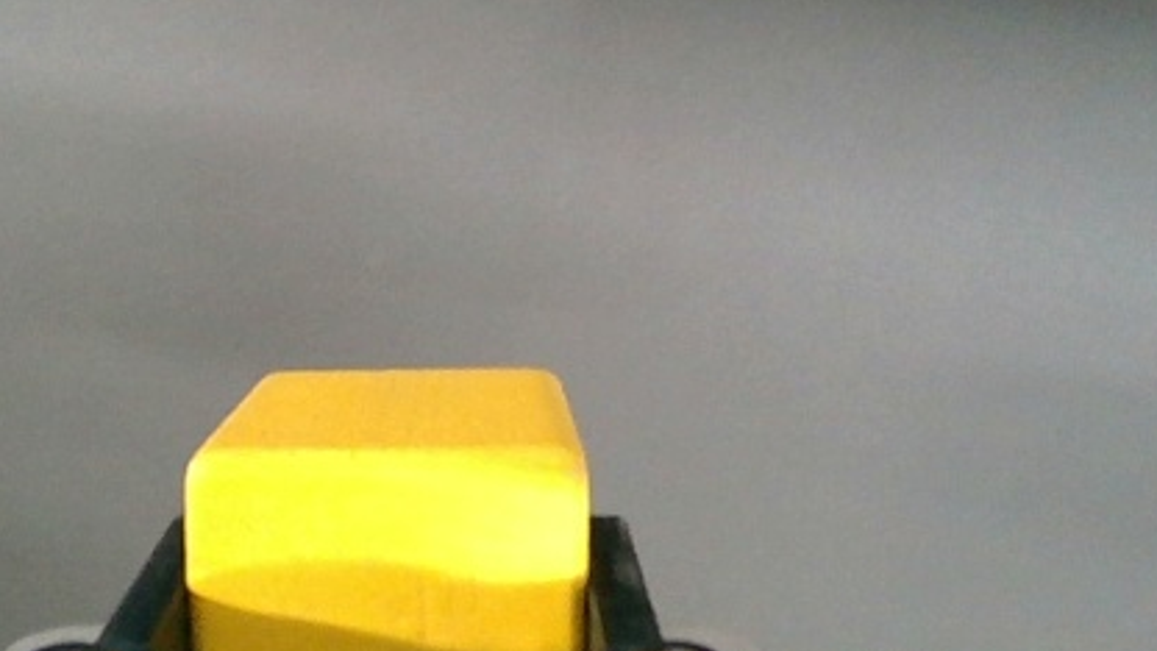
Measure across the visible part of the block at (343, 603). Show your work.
Actual size ≈ 4.7 cm
Opposite edges: (193, 603), (582, 603)
Size in pixels = 582 − 193 = 389 px
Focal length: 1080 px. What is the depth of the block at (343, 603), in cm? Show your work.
Distance from the camera = focal length × actual size ÷ size in pixels = 1080 × 4.7 ÷ 389 = 13.0 cm
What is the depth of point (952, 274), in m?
0.434
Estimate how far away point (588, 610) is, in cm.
13.7
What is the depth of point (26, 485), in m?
0.504
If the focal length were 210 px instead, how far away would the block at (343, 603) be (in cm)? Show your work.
Distance from the camera = focal length × actual size ÷ size in pixels = 210 × 4.7 ÷ 389 = 2.5 cm
